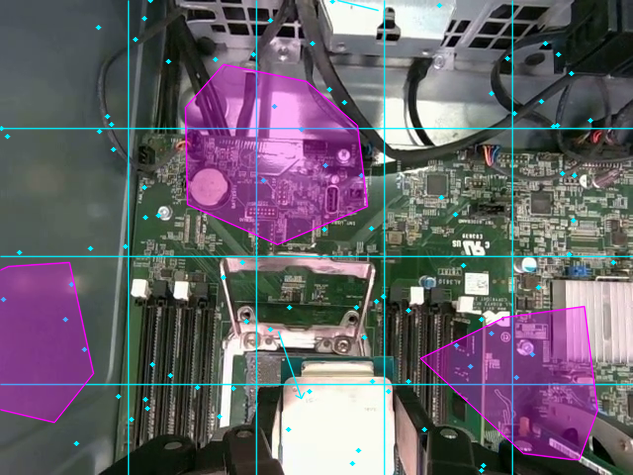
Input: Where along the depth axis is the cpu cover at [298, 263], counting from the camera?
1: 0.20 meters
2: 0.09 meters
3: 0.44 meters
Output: 1
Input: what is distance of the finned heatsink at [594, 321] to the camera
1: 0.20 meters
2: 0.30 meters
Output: 1
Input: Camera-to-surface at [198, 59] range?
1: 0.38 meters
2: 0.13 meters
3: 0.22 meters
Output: 3
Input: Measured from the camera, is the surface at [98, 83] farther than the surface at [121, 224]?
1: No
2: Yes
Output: 1
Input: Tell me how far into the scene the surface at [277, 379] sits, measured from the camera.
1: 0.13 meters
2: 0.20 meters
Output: 2
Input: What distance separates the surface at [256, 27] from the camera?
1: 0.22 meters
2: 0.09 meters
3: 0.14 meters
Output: 1
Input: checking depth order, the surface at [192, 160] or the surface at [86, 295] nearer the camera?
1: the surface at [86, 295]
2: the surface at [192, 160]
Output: 1
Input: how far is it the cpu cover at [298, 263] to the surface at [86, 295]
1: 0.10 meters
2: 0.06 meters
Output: 1
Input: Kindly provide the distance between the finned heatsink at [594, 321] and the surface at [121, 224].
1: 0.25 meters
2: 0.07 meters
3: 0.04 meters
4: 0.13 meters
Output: 1
